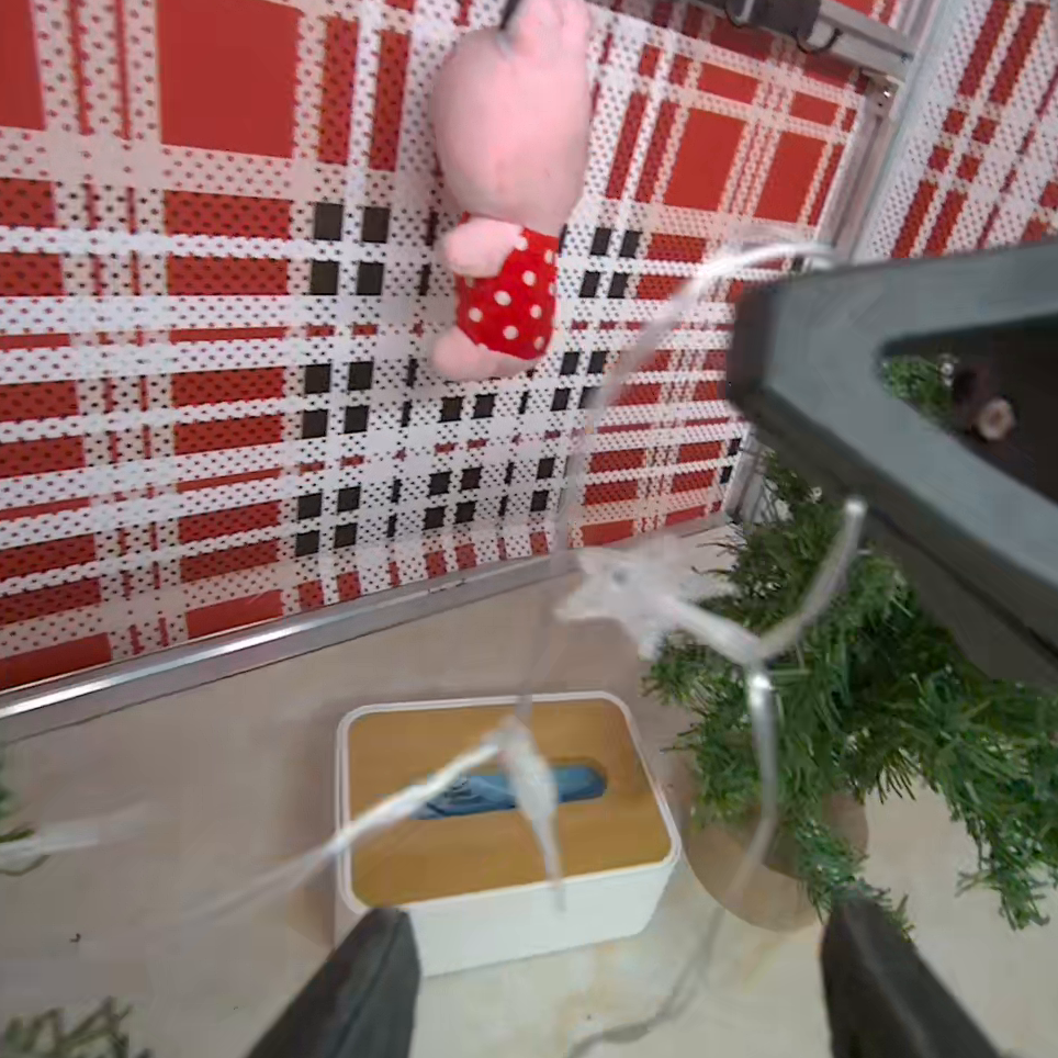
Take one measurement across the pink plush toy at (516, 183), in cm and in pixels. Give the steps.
Real size ≈ 7.6 cm
Opposite edges: (447, 183), (582, 183)
Size in the image = 582 - 447 = 135 px
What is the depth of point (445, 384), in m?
0.581
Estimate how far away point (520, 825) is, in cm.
39.6
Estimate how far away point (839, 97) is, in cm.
66.5
